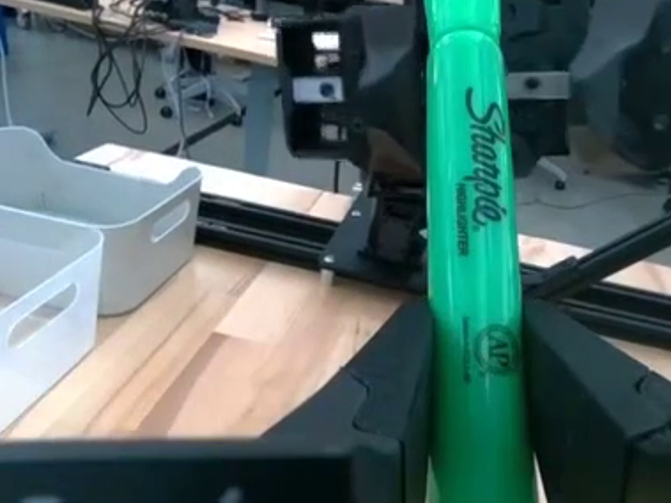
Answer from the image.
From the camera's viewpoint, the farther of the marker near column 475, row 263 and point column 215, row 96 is point column 215, row 96.
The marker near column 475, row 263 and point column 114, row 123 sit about 308 centimeters from each other.
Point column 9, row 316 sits 34 centimeters from the camera.
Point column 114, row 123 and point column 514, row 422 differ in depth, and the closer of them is point column 514, row 422.
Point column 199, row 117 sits 315 centimeters from the camera.
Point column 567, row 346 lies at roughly 8 centimeters from the camera.
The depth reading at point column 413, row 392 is 7 centimeters.
